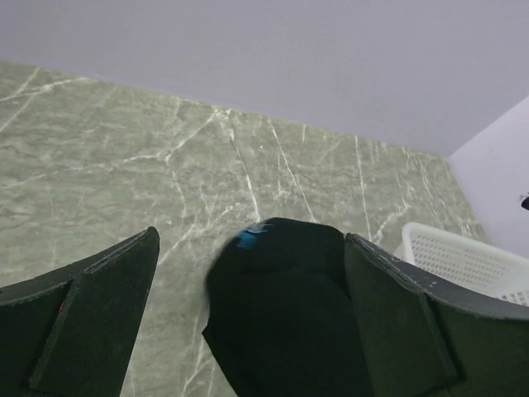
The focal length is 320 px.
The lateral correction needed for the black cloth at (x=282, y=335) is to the right.
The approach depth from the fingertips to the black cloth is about 0.034 meters.
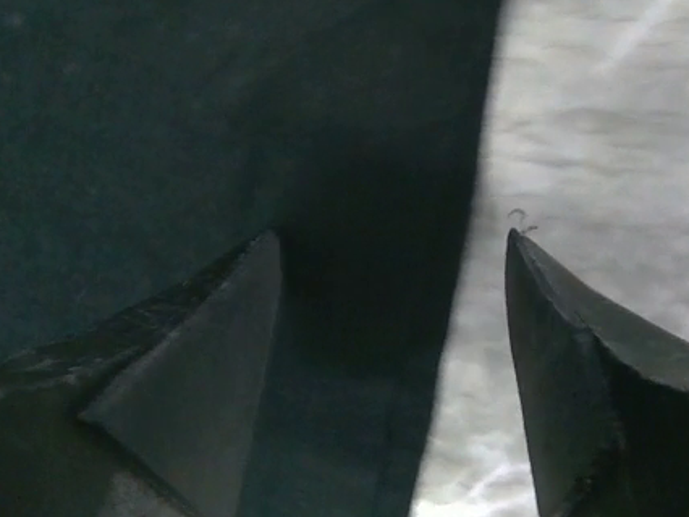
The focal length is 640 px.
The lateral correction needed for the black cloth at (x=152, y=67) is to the left.
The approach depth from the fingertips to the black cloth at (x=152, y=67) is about 0.023 meters.
